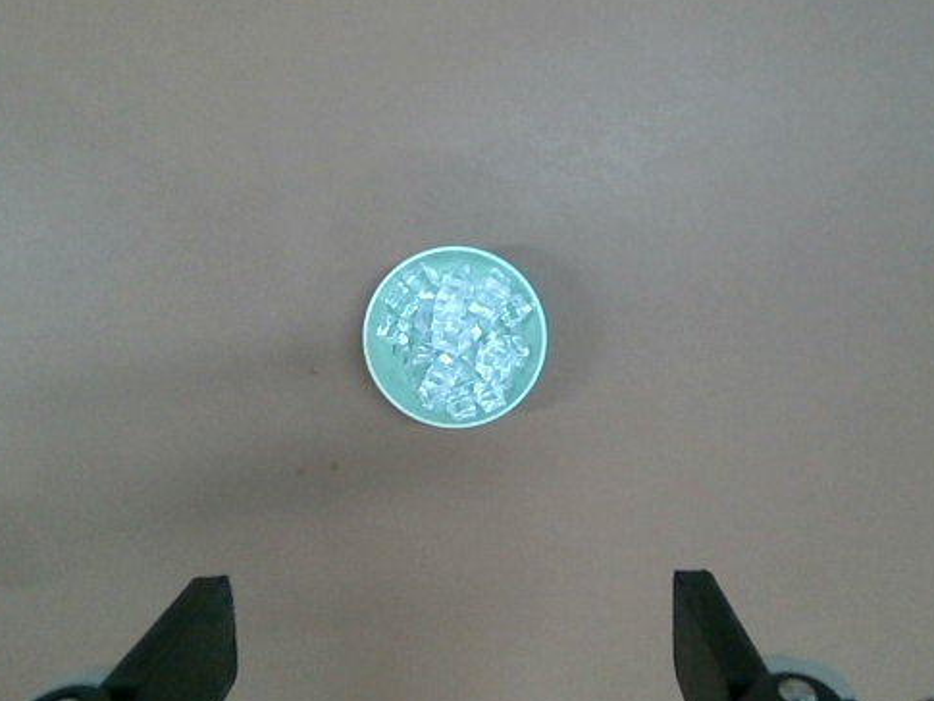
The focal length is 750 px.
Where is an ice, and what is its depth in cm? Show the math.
Location: (457, 332)
Endpoints: (450, 414), (456, 266)
Size in the image = sqrt((456 - 450)^2 + (414 - 266)^2) = 148 px
Actual size: about 11.2 cm
Distance from the camera = focal length * actual size / size in the image = 750 * 11.2 / 148 = 56.8 cm
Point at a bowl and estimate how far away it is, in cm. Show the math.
Location: (376, 364)
Endpoints: (363, 337), (547, 337)
Size in the image = 547 - 363 = 184 px
Actual size: about 13.8 cm
Distance from the camera = focal length * actual size / size in the image = 750 * 13.8 / 184 = 56.2 cm
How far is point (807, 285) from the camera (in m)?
0.600
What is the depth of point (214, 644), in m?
0.140
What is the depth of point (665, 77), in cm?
58.0
